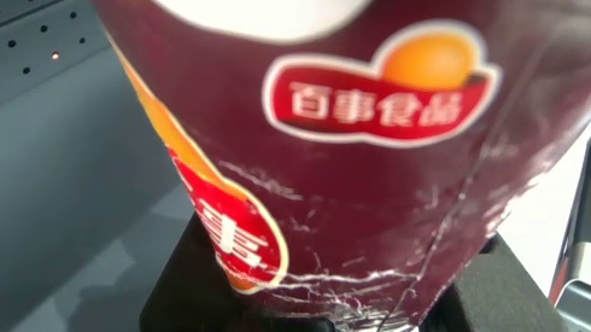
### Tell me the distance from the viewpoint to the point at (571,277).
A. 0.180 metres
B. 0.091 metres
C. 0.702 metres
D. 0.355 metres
D.

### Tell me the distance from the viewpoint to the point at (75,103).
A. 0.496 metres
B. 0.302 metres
B.

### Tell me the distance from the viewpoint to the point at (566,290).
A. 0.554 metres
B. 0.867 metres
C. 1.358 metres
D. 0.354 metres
D.

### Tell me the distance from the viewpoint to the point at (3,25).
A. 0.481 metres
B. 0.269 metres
B.

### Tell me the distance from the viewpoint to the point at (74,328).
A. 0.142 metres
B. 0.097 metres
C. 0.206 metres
C.

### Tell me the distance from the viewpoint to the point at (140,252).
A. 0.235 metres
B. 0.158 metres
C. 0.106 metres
A.

